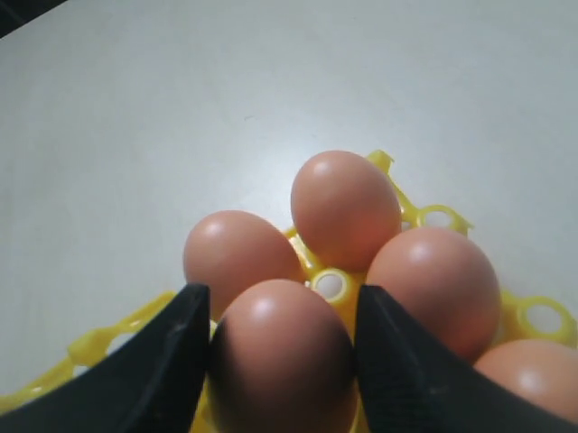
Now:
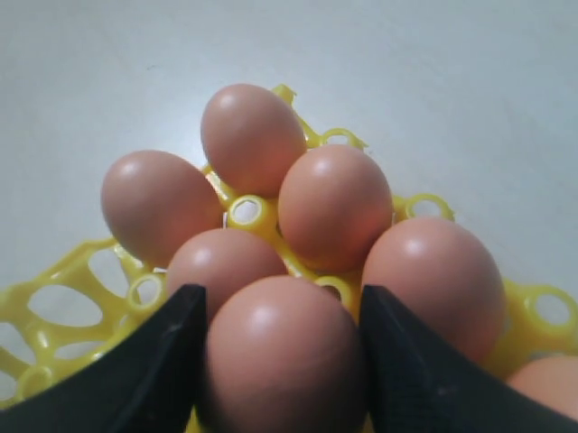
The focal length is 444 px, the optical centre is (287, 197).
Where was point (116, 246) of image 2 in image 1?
hidden
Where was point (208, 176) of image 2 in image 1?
[293, 242]
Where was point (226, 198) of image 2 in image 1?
[309, 267]
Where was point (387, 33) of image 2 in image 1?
[503, 99]
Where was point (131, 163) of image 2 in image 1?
[215, 223]
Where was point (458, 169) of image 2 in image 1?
out of view
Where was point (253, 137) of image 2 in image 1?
[343, 208]
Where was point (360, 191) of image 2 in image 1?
[464, 288]
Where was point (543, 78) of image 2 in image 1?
out of view
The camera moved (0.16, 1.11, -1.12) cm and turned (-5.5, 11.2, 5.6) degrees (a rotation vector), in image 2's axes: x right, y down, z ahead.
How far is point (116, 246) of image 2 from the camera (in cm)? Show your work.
Same point in image 1: hidden, so can't triangulate
Depth by eye ≈ 19.7 cm
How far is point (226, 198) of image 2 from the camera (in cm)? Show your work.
Same point in image 1: (309, 267)
Lens distortion: small
With the camera's turn undone = (309, 267) rotated by (5.5, -11.2, -5.6) degrees = (227, 226)
Shift in y = 226 − 198 = 28 px
Pixels from centre = 226 − 197 = 29 px
Depth = (focal length × move down − pixels from centre × move ahead) / shift = (444 × 1.11 − 29 × (-1.12)) / 28 = (492.84 − (-32.48)) / 28 = 525.32 / 28 = 18.8 cm
